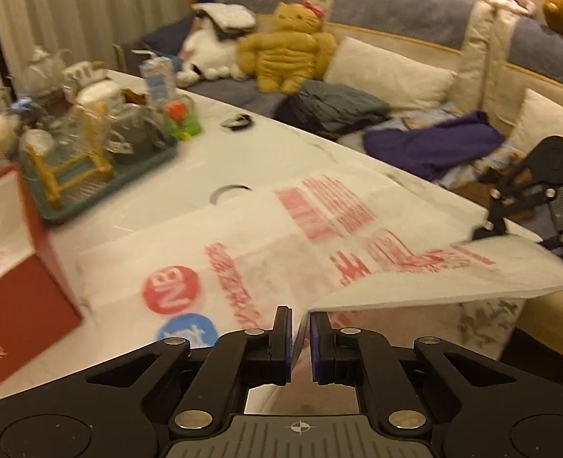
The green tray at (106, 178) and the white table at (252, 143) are 244 millimetres apart.
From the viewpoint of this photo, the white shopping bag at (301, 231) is 418 millimetres away.
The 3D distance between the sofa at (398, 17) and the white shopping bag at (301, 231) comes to 1249 millimetres.
